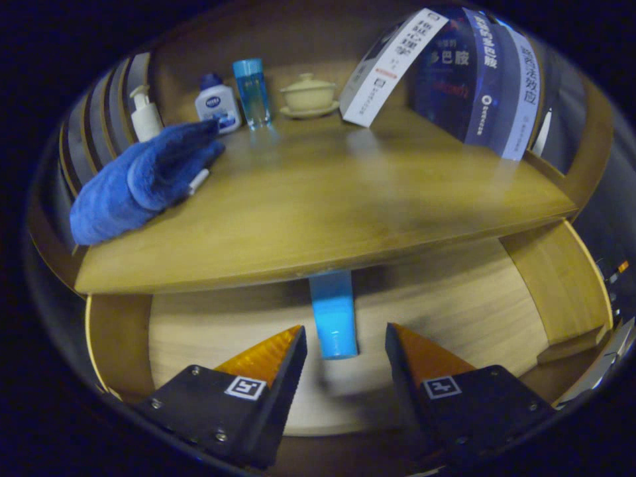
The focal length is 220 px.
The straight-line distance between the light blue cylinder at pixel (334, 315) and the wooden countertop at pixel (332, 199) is 0.106 m.
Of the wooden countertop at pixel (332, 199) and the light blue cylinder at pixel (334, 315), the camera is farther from the light blue cylinder.
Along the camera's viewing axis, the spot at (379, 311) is 0.187 m out.
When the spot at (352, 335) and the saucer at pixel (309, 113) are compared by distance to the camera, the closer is the spot at (352, 335).
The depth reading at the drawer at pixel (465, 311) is 0.165 m.
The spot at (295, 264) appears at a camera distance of 0.101 m.
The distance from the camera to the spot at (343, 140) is 0.196 m.
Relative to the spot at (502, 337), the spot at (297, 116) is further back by 0.124 m.
